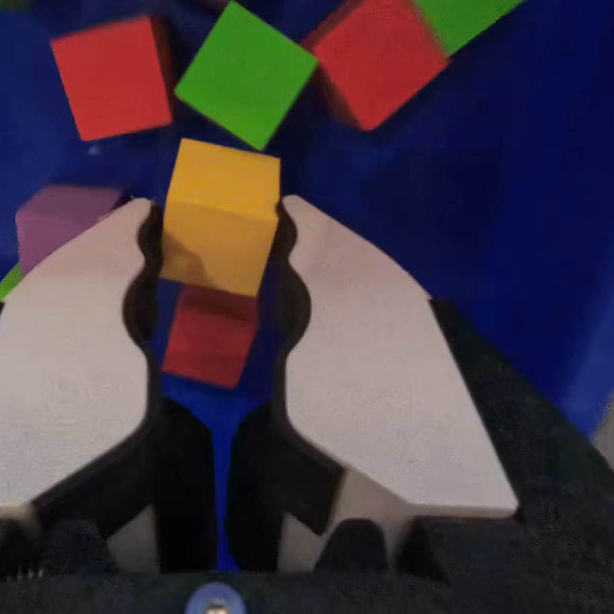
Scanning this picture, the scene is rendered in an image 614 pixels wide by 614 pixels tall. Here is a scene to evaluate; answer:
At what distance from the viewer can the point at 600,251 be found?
0.469 feet

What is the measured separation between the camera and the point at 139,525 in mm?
78

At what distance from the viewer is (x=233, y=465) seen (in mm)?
119

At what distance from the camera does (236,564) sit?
127 millimetres

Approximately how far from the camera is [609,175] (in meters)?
0.14

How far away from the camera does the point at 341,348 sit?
8.7 cm

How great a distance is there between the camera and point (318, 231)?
11.2 centimetres

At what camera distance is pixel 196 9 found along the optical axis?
139 millimetres

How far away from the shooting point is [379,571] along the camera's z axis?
6.2 cm
